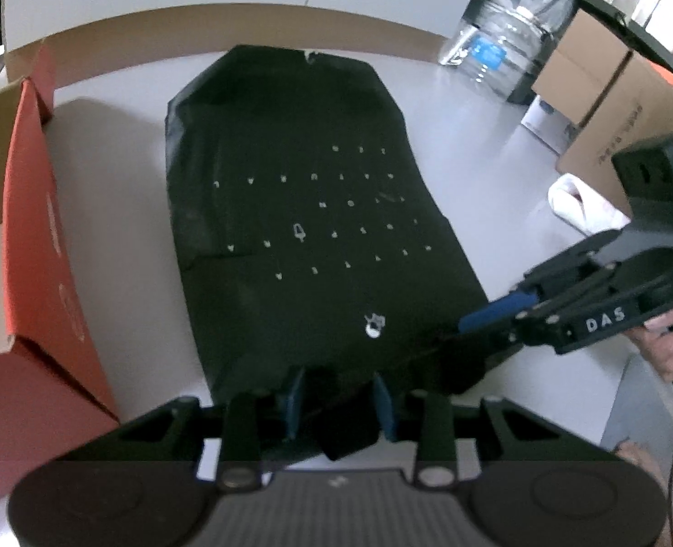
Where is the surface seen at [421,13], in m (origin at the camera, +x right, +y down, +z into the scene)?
(0.200, -0.622, 0.609)

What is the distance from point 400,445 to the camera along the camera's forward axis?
0.17m

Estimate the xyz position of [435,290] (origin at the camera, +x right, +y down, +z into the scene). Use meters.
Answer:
(0.071, 0.012, 0.238)

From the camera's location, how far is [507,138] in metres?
0.54

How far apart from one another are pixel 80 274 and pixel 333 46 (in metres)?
0.64

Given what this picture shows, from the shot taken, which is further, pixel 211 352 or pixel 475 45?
pixel 475 45

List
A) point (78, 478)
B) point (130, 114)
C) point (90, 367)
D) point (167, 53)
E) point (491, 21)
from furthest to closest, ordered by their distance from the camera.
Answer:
1. point (491, 21)
2. point (167, 53)
3. point (130, 114)
4. point (90, 367)
5. point (78, 478)

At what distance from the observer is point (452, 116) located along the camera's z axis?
19.79 inches

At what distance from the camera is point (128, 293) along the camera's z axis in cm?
17.5

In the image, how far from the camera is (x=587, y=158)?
0.48m

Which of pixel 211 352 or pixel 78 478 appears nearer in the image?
pixel 78 478

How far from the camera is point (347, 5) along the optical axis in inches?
19.71

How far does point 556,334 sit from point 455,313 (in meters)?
0.09

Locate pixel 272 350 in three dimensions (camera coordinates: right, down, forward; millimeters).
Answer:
(-35, 41, 178)

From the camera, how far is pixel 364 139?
0.27 metres

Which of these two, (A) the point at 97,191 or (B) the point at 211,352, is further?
(A) the point at 97,191

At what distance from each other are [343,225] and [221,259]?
0.290ft

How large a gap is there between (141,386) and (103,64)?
18.60 inches

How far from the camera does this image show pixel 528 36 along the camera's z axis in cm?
61.1

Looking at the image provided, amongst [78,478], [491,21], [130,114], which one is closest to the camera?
[78,478]

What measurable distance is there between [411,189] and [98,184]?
0.26 metres

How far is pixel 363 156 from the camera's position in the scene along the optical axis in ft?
0.86

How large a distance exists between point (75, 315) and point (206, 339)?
76 mm
